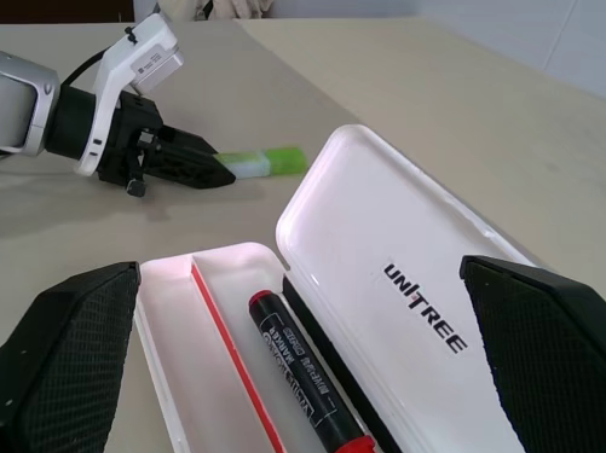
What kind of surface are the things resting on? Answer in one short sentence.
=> They are resting on a plain grey-beige tabletop.
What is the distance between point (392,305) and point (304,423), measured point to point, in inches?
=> Around 3in.
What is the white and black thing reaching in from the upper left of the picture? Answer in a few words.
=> A robot arm with a gripper
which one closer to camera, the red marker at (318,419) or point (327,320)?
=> The nearer one is the red marker at (318,419).
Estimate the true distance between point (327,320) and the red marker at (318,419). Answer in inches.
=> My estimate is 2in.
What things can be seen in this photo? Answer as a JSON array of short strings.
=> ["open white case with a lid", "black marker with red ends", "thin red divider", "green and white stick-like object", "another robot arm with a black gripper", "black gripper fingers at the left and right edges", "table"]
